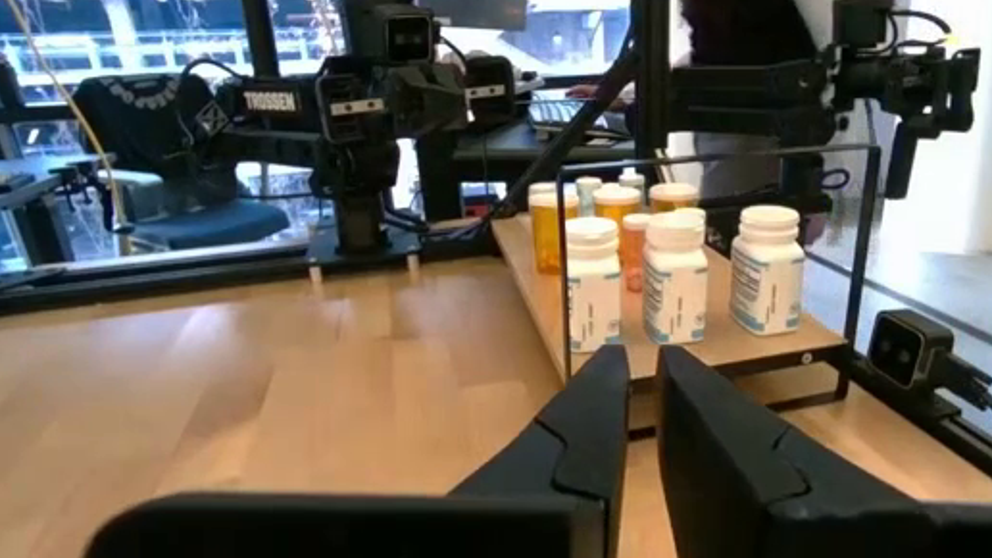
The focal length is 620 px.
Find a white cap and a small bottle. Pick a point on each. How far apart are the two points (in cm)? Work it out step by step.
White cap: at (677, 229), depth ≈ 40.9 cm
Small bottle: at (595, 281), depth ≈ 40.7 cm
Gap in the image plane ≈ 6.4 cm
Depth gap = 40.9 - 40.7 = 0.2 cm
Total distance = √(gap in the image plane² + depth gap²) = √(6.4² + 0.2²) = 6.4 cm
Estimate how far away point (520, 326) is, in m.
0.57
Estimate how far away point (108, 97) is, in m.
2.48
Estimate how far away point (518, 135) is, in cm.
122.0
